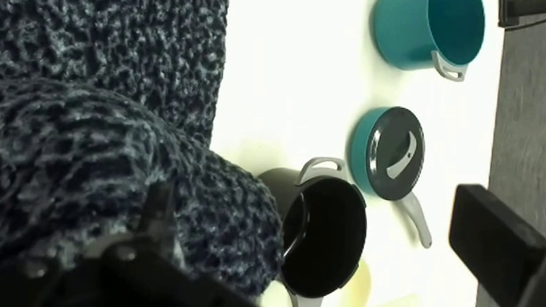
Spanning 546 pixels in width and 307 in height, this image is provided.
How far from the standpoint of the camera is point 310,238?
0.51 metres

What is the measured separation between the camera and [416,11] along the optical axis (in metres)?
0.57

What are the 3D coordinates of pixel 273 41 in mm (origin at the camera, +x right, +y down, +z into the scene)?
(0, -111, 511)

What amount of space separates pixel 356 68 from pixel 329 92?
5.2cm

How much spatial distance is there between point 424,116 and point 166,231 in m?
0.61

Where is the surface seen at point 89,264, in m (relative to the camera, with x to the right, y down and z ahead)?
(-0.041, 0.025, 0.113)

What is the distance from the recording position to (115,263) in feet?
0.35

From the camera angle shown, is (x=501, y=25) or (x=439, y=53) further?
(x=501, y=25)

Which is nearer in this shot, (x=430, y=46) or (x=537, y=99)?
(x=430, y=46)

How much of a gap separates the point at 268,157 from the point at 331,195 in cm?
7.2

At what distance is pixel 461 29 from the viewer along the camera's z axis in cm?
63.1

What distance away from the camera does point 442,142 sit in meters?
0.74

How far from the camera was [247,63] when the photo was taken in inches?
19.35

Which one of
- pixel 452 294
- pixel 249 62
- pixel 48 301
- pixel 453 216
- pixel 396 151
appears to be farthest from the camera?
pixel 452 294

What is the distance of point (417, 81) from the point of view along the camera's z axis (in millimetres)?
687

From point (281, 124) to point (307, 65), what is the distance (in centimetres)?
7.1

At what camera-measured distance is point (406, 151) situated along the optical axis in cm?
62.8

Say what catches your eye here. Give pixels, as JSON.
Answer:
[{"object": "blanket", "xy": [3, 21]}]
